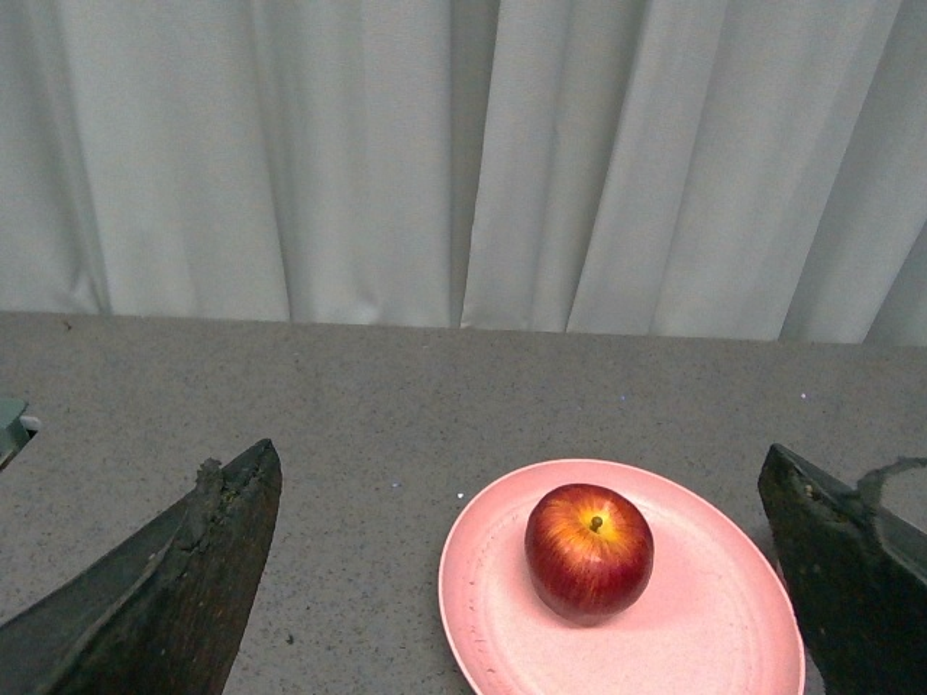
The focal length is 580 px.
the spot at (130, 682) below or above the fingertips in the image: Below
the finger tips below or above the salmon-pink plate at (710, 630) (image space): Above
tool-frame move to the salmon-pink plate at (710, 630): 15.0 cm right, then 27.1 cm down, then 15.2 cm forward
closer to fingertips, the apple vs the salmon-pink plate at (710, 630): The apple
